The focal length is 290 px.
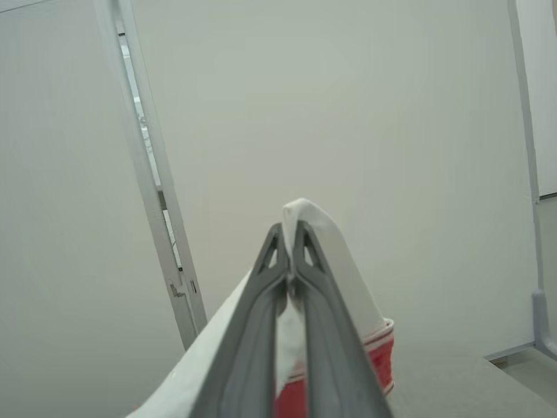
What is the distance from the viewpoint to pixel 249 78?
28.20 inches

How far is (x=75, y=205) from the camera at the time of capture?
0.710 meters

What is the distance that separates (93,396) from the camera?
2.468 ft

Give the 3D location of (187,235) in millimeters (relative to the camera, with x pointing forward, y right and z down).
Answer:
(739, -233, 68)

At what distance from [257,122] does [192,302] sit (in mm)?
496

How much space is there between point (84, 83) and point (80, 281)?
1.611 feet

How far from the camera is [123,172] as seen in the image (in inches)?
27.98

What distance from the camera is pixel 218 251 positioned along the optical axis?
2.448 ft

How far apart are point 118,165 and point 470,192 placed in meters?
0.928

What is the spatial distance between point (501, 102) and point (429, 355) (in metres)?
0.701

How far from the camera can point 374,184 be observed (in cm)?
75.6

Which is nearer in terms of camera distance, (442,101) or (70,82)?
(70,82)

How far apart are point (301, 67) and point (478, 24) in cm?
50.1

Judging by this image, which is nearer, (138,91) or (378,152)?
(138,91)

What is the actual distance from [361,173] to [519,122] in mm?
472

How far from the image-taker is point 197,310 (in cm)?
75.4

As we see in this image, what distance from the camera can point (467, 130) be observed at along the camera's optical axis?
0.758m

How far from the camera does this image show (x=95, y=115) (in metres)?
0.687

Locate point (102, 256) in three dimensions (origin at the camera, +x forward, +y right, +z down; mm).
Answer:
(728, -449, 122)

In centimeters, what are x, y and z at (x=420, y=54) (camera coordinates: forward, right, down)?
(73.6, 37.3, -40.5)
